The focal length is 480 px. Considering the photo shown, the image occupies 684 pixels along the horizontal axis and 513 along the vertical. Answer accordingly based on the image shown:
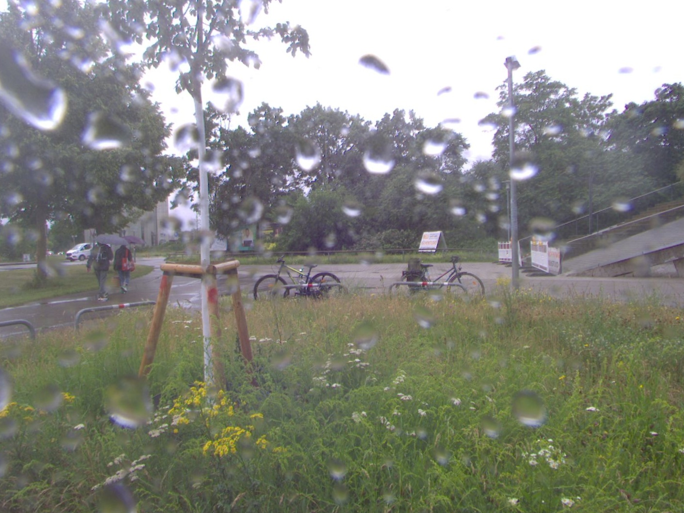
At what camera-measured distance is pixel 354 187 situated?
4830 centimetres

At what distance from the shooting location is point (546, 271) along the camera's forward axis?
52.4 feet

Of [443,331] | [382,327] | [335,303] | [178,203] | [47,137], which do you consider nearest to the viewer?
[443,331]

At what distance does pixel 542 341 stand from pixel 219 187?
4889cm

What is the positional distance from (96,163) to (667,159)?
124 feet

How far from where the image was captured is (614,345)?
472 cm

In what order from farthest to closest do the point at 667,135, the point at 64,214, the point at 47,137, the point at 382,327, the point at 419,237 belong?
the point at 419,237
the point at 667,135
the point at 64,214
the point at 47,137
the point at 382,327

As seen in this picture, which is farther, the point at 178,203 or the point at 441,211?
the point at 178,203

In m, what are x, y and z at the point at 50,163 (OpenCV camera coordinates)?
(-11.31, -3.46, 18.15)

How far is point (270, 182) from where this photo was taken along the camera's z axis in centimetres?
5594

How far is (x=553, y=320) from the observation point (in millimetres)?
5754

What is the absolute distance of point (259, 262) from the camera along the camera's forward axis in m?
32.4

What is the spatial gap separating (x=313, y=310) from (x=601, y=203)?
34647 mm

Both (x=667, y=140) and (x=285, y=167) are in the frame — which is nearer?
(x=667, y=140)

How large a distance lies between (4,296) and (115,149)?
19.5 ft

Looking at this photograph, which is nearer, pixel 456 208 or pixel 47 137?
pixel 47 137

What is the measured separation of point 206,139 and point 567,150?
4114 centimetres

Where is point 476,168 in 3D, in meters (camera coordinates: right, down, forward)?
(13.08, -8.21, 46.64)

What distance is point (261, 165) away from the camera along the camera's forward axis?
1925 inches

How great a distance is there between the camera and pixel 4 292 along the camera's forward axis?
51.1ft

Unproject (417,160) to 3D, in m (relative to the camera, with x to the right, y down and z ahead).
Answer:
(7.46, -9.13, 47.24)

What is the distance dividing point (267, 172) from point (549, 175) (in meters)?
26.9

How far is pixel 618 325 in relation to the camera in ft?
17.7
